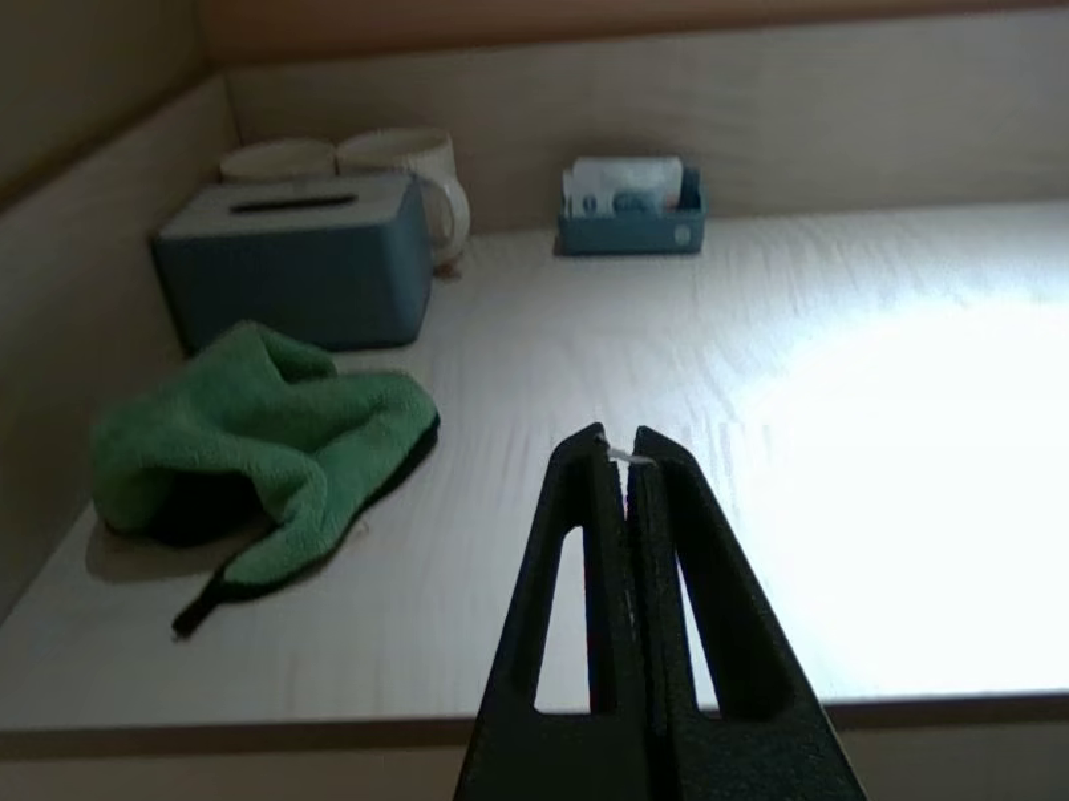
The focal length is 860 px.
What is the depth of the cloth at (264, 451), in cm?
45.3
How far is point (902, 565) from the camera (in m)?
0.392
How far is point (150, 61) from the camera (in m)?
0.589
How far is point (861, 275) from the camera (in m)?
0.645
